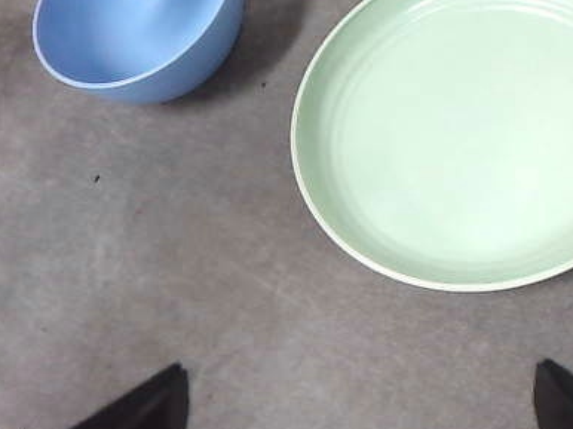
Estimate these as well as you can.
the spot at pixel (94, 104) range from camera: 472 millimetres
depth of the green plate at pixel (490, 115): 356 millimetres
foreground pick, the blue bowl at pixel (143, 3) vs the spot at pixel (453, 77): the spot at pixel (453, 77)
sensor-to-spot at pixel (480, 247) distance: 328 millimetres
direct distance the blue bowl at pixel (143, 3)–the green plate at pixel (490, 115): 252 millimetres
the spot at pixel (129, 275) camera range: 403 millimetres
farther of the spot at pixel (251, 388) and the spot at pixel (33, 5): the spot at pixel (33, 5)
